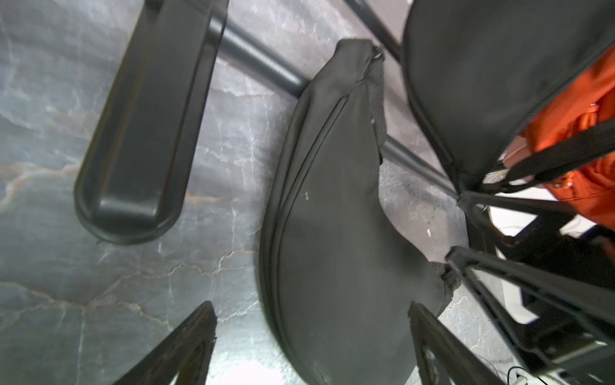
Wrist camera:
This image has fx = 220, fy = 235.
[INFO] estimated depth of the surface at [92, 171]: 78 millimeters.
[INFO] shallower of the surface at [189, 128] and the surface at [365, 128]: The surface at [189, 128].
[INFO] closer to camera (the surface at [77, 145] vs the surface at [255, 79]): The surface at [77, 145].
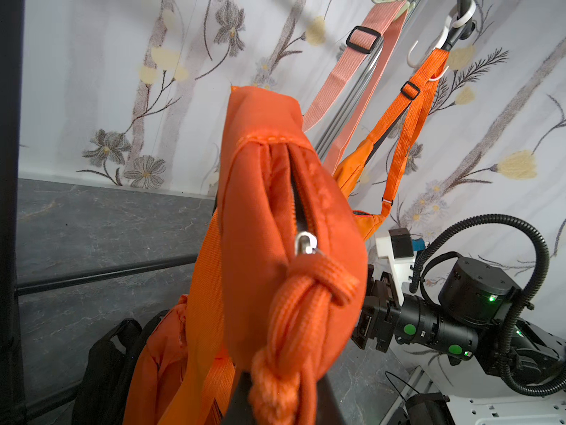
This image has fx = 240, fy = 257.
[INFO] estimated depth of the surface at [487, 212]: 633 millimeters.
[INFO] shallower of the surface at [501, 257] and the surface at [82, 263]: The surface at [82, 263].
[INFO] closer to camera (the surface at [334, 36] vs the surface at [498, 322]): The surface at [498, 322].
